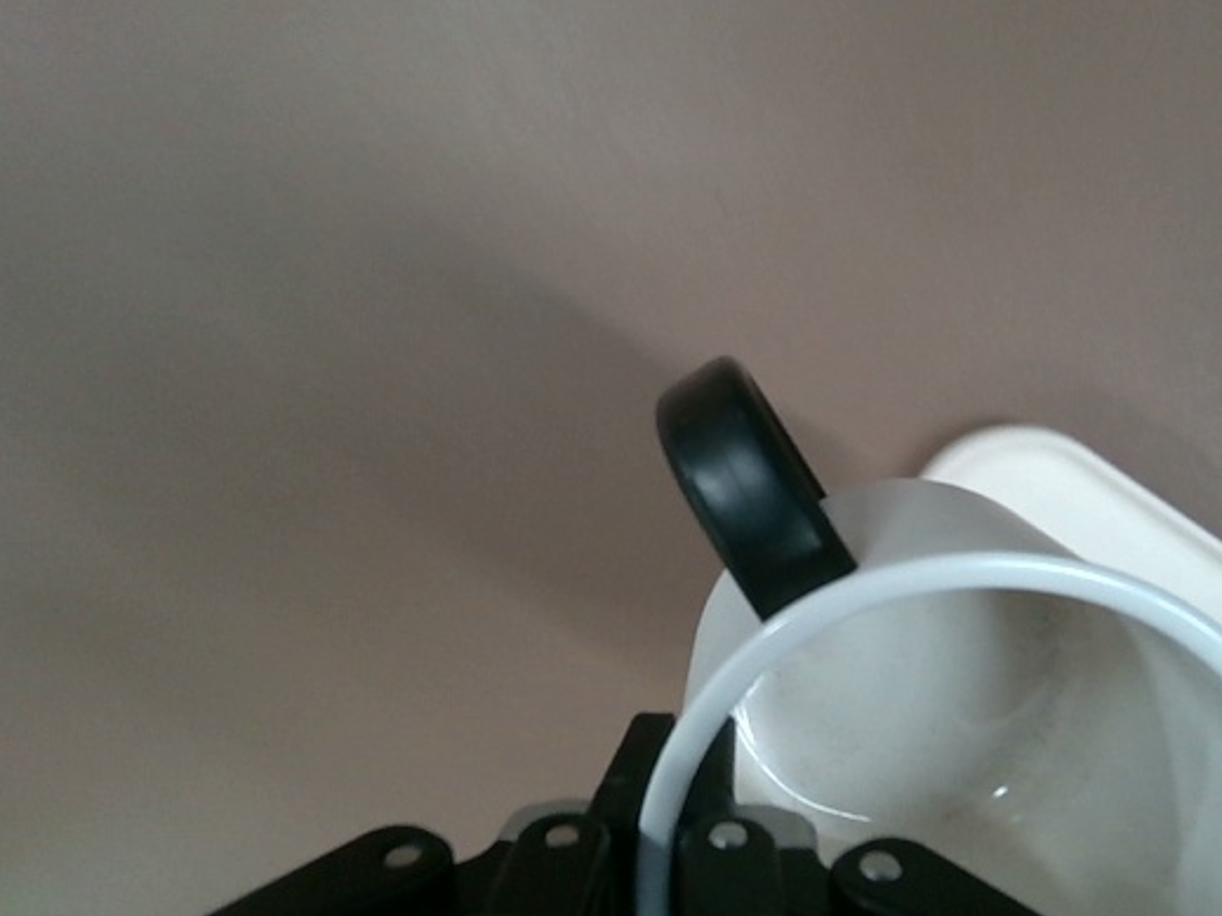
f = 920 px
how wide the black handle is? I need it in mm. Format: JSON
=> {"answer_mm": 17}
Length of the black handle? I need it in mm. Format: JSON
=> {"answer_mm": 35}
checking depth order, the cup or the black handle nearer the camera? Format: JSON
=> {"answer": "black handle"}
